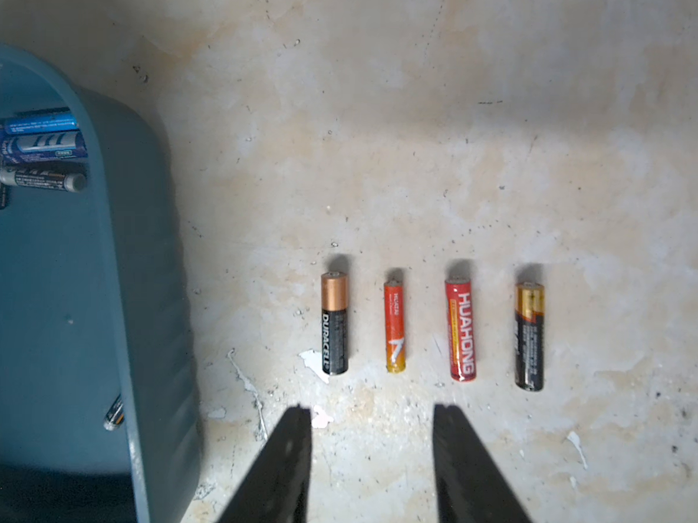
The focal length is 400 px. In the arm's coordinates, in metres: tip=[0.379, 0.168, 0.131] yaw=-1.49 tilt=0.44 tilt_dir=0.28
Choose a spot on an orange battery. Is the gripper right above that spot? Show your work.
Orange battery: pixel (395, 293)
Going straight down, the gripper lands at: (382, 305)
Gap right in the picture ≈ 0.008 m
Gap up in the picture ≈ 0.006 m
Picture right, in the arm's axes = (cos(yaw), sin(yaw)) = (cos(-1.49), sin(-1.49)) = (0.081, -0.997)
Picture up, in the arm's axes = (-sin(yaw), cos(yaw)) = (0.997, 0.081)
Move = gap right × picture right + gap up × picture up = 0.008 × (0.081, -0.997) + 0.006 × (0.997, 0.081) = (0.007, -0.007) m
Goal = tip + move = (0.379, 0.168) + (0.007, -0.007) = (0.386, 0.161) m
Distance to move = √(0.007² + (-0.007)²) = 0.010 m
Lined up (within 0.02 m)? 0.010 < 0.02, so yes
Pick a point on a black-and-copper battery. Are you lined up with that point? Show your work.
Black-and-copper battery: pixel (332, 278)
Going straight down, the gripper lands at: (382, 305)
Gap right in the picture ≈ -0.025 m
Gap up in the picture ≈ 0.013 m
Picture right, in the arm's axes = (cos(yaw), sin(yaw)) = (cos(-1.49), sin(-1.49)) = (0.081, -0.997)
Picture up, in the arm's axes = (-sin(yaw), cos(yaw)) = (0.997, 0.081)
Move = gap right × picture right + gap up × picture up = -0.025 × (0.081, -0.997) + 0.013 × (0.997, 0.081) = (0.011, 0.026) m
Goal = tip + move = (0.379, 0.168) + (0.011, 0.026) = (0.390, 0.194) m
Distance to move = √(0.011² + 0.026²) = 0.028 m
Lined up (within 0.02 m)? 0.028 ≥ 0.02, so no
